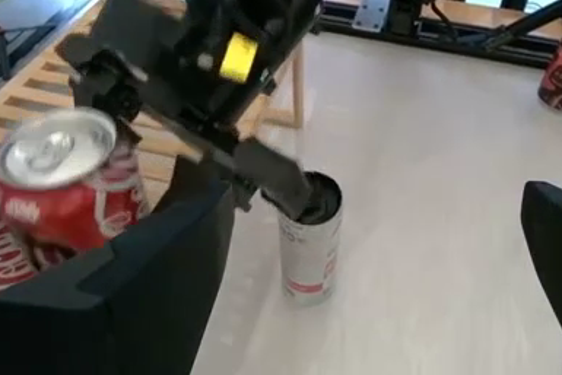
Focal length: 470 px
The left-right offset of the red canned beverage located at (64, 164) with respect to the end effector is 14.0 cm to the left.
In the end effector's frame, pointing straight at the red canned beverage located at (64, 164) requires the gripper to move down.
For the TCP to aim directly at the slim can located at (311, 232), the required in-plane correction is 2.6 cm to the left and 16.6 cm down.
